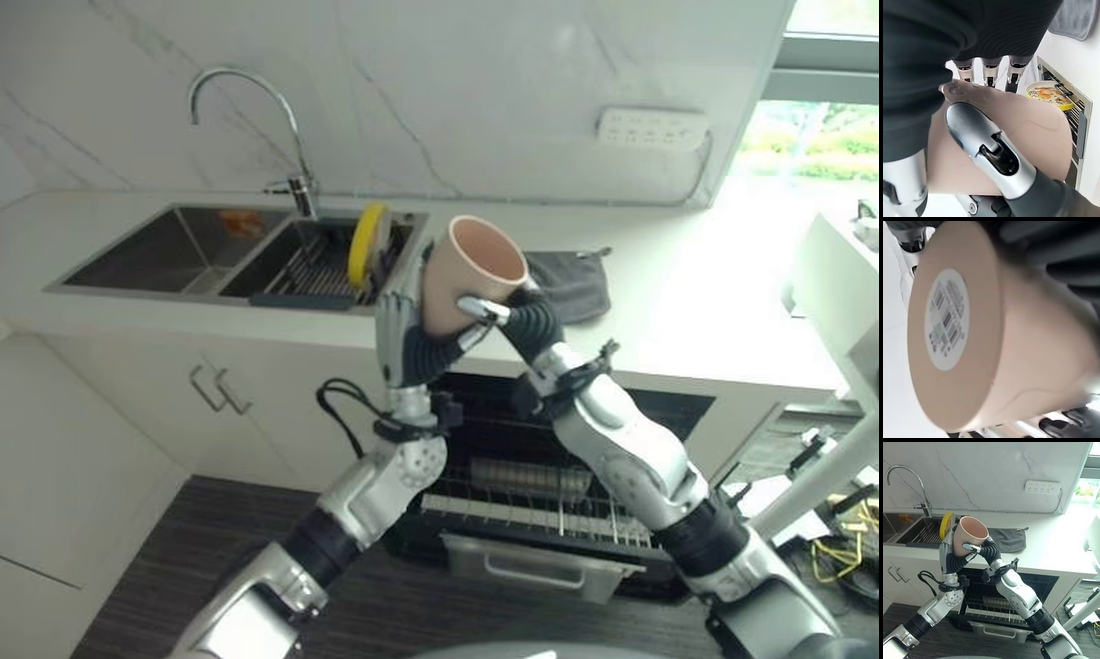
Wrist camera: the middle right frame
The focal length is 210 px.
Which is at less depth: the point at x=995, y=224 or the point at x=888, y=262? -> The point at x=995, y=224.
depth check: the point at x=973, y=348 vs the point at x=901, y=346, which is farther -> The point at x=901, y=346.
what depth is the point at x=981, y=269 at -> 6.7 centimetres.
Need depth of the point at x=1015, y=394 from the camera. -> 7.0 centimetres.
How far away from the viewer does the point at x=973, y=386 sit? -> 6.9 centimetres.
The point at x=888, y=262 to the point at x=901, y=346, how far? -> 25.1 centimetres.
